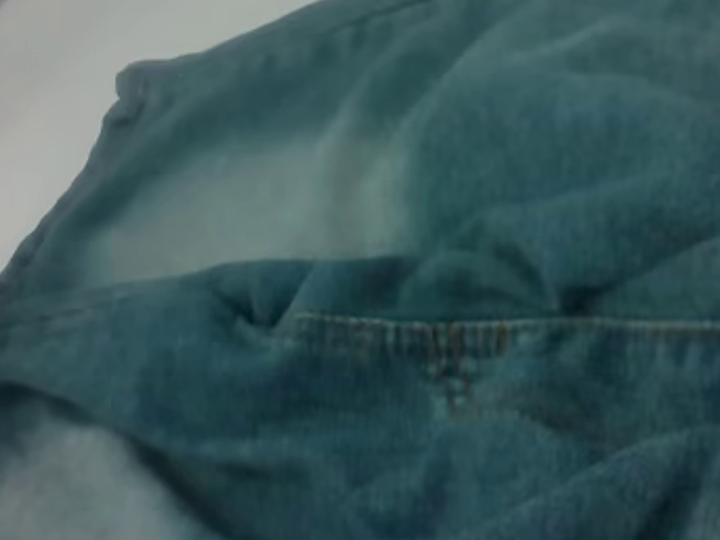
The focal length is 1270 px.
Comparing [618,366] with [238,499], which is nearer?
[618,366]

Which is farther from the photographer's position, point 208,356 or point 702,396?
point 208,356

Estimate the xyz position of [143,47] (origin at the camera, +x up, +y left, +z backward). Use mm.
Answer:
(120, 116, -681)

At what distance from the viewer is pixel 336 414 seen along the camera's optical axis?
34.2 centimetres

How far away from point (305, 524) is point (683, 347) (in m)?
0.11

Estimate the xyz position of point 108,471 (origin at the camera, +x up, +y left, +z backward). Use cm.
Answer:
(-6.2, 7.7, -39.6)

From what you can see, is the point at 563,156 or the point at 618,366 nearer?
the point at 618,366

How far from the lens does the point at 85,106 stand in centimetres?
68.0

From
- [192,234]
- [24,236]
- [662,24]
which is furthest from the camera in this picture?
[24,236]

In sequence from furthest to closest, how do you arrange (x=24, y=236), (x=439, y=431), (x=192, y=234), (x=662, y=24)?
1. (x=24, y=236)
2. (x=192, y=234)
3. (x=662, y=24)
4. (x=439, y=431)

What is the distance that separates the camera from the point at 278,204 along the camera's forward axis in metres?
0.47

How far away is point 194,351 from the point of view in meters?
0.38

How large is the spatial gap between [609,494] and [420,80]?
239mm

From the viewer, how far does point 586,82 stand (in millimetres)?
339

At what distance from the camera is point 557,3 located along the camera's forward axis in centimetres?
40.5

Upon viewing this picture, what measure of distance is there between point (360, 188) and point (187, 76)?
0.574 ft

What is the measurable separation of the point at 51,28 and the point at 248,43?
30.2cm

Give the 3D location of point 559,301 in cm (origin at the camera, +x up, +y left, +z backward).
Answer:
(-0.8, -4.8, -30.6)

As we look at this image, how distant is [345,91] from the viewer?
48.9 cm

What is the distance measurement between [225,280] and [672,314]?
0.16m

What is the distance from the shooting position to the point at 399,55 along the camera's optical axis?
47.6 cm

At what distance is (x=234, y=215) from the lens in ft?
1.59
